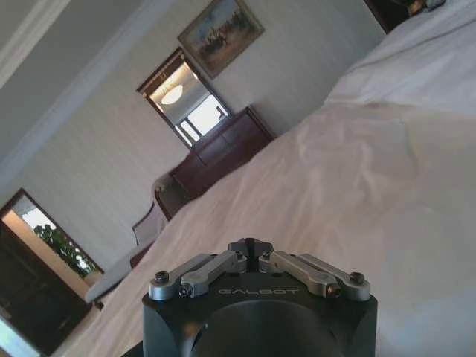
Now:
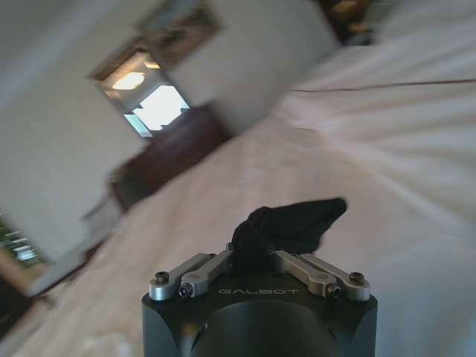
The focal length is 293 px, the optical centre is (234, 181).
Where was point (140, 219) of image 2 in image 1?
[186, 221]
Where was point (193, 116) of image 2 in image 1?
[234, 121]
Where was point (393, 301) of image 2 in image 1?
out of view
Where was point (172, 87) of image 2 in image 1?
[213, 96]
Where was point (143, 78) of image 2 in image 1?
[185, 88]
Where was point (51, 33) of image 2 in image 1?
[101, 53]
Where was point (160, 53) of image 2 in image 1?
[199, 64]
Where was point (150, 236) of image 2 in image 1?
[196, 233]
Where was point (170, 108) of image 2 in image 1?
[212, 115]
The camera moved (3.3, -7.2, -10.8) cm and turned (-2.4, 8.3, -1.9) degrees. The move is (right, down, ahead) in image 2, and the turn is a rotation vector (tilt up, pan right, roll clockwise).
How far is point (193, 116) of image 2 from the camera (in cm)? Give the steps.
Match in image 1: (234, 121)
Lens distortion: small
Without the rotation = (234, 121) rotated by (2.4, -8.3, 1.9) degrees = (193, 107)
Shift in y = 107 − 116 = -9 px, too small to triangulate
Estimated depth ≈ 305.5 cm
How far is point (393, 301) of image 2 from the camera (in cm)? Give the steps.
Match in image 1: out of view, so can't triangulate
Estimated depth ≈ 30.3 cm
